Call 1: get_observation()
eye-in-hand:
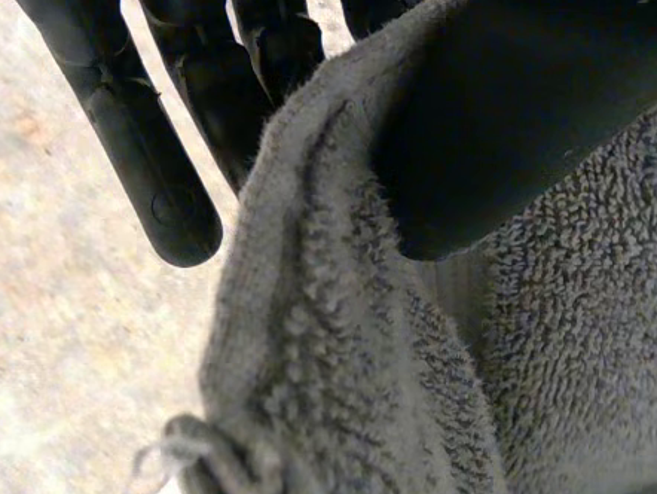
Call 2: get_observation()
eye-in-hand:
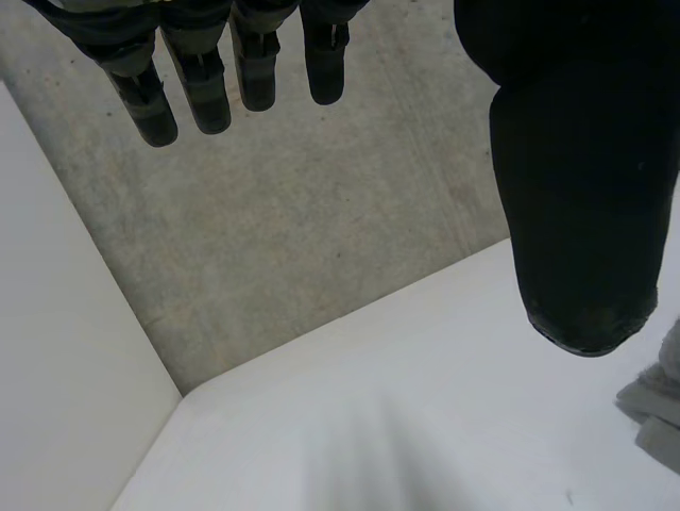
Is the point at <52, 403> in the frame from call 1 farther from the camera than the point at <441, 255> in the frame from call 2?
No.
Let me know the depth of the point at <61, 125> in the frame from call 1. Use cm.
63.5
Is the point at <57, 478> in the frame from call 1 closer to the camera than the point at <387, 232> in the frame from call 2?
Yes.
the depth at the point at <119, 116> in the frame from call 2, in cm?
64.3
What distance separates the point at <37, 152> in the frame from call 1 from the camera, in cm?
62.9
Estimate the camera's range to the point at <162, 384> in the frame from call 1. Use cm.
65.5
